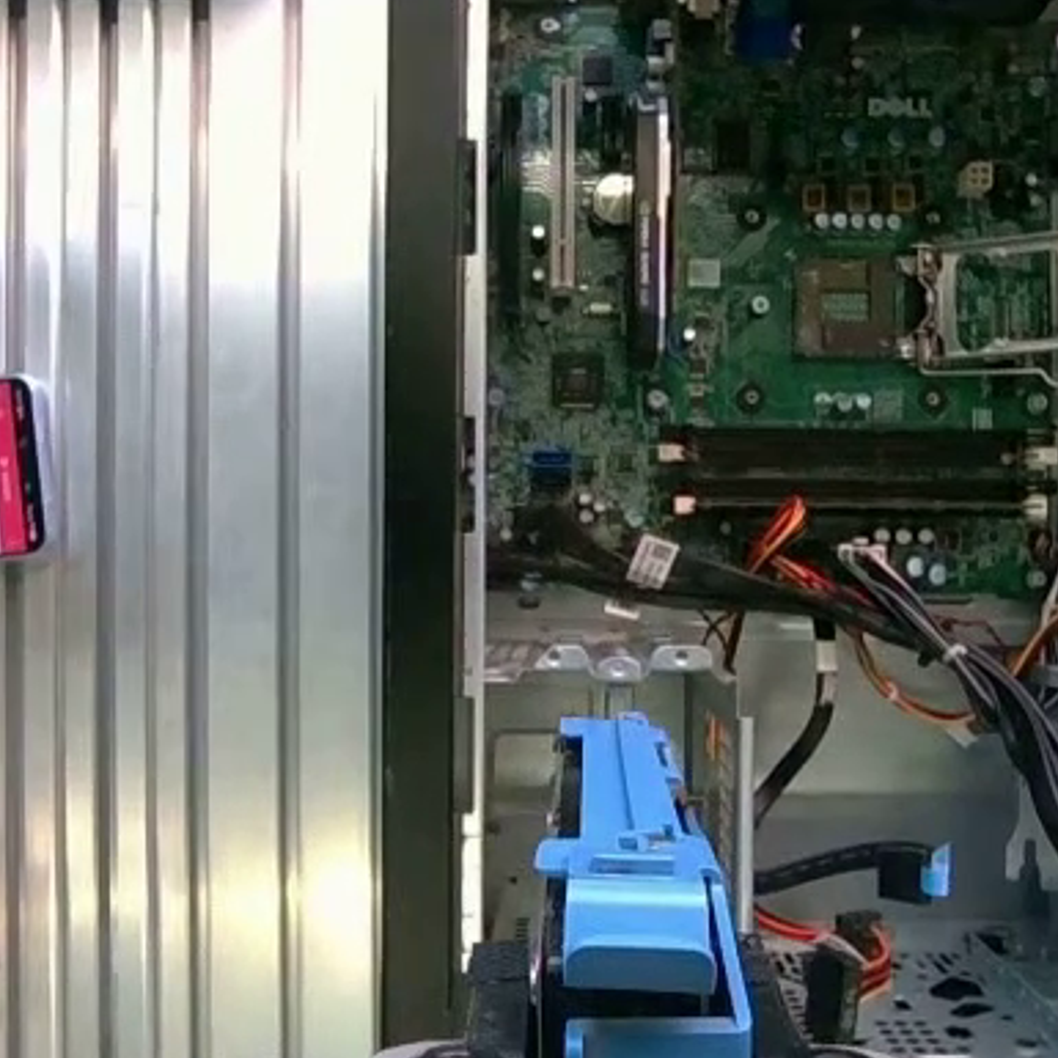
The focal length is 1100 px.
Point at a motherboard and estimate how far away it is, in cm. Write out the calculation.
Position in the image: (790, 270)
Edge pixels: (742, 545), (810, 43)
Size in the image = √((810 - 742)² + (545 - 43)²) = 507 px
Physical size ≈ 20.9 cm
Depth = focal length × physical size / size in the image = 1100 × 20.9 / 507 = 45.3 cm
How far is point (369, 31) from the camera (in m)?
0.47
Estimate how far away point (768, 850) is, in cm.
46.6
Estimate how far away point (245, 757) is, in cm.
46.5
